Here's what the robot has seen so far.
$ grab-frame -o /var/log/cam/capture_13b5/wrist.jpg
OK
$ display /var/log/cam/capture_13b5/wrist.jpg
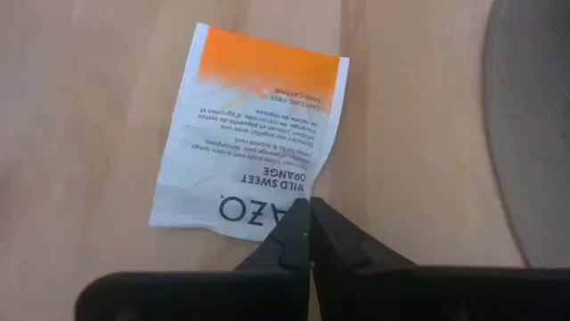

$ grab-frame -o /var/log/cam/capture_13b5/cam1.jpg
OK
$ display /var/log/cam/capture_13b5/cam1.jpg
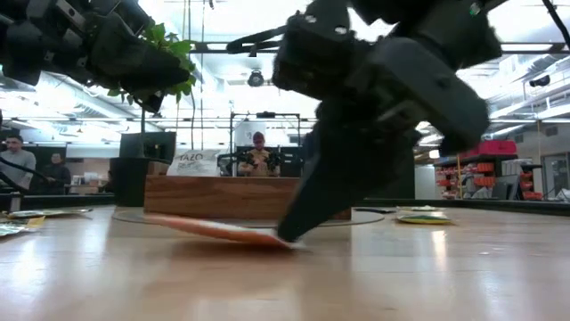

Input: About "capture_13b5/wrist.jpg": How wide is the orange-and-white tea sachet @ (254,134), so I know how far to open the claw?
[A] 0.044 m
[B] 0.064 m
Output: B
